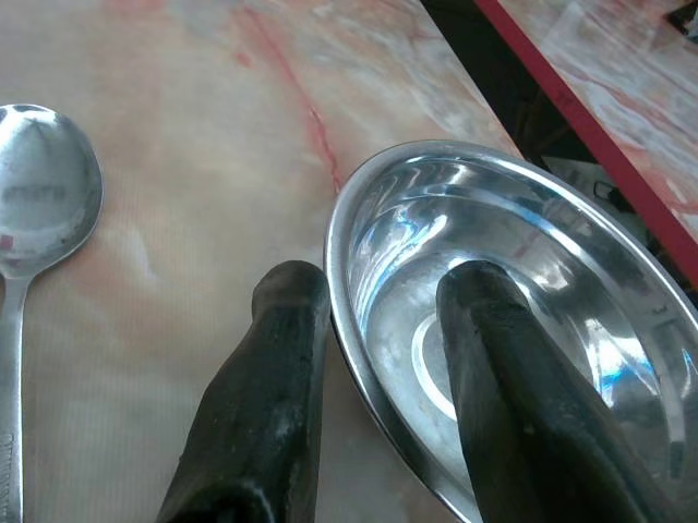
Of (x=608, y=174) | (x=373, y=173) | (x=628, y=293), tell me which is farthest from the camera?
(x=608, y=174)

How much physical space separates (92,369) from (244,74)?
0.556ft

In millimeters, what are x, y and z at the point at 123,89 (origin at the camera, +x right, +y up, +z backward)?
(-102, 75, -194)

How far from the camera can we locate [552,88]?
1.274 ft

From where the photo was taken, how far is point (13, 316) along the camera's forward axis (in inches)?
4.87

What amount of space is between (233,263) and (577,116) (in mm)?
331

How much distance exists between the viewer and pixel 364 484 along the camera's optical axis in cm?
13.1

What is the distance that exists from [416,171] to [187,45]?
15.1 centimetres

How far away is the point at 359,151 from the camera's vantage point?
22.7 cm

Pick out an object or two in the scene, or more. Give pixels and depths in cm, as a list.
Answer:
- spoon (27,218): 12.9 cm

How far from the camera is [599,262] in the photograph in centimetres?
18.1

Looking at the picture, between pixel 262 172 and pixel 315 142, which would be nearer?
pixel 262 172

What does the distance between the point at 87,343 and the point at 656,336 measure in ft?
0.637

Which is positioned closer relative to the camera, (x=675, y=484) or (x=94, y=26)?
(x=675, y=484)

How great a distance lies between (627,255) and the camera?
6.53 inches

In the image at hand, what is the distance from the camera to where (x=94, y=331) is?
129mm

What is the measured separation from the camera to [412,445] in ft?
0.300

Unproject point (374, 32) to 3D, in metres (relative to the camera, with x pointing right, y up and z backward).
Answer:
(0.015, 0.165, -0.322)
